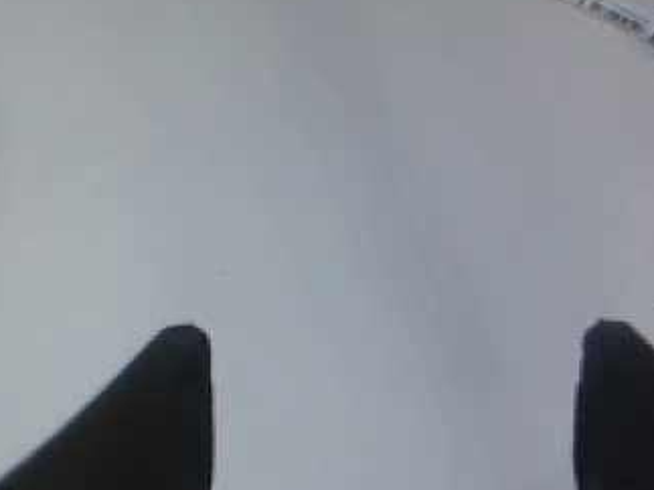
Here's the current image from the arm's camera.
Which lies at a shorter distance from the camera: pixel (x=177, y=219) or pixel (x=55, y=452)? pixel (x=55, y=452)
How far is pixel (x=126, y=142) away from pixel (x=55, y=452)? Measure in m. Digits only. 0.260
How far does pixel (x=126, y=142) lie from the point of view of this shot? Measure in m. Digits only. 0.343
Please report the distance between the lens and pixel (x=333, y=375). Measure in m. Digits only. 0.351
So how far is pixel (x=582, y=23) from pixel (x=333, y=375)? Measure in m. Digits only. 0.152
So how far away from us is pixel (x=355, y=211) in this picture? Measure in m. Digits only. 0.347
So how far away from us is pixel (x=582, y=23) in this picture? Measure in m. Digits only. 0.345
